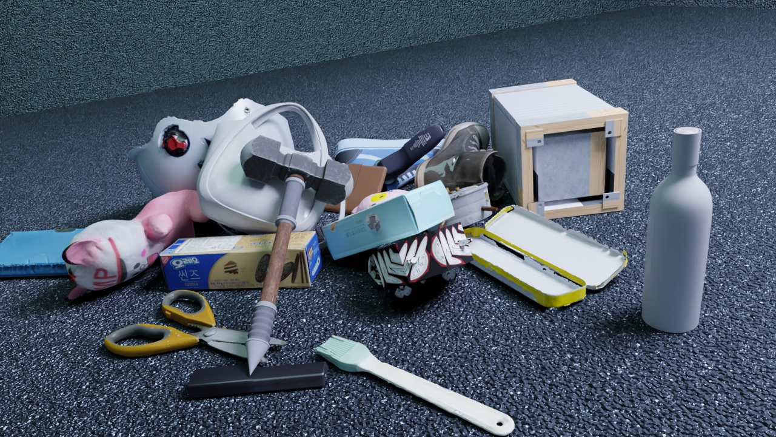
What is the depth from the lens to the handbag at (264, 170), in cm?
82.1
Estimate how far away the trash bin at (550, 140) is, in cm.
87.8
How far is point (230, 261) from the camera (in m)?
0.72
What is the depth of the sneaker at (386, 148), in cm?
100.1
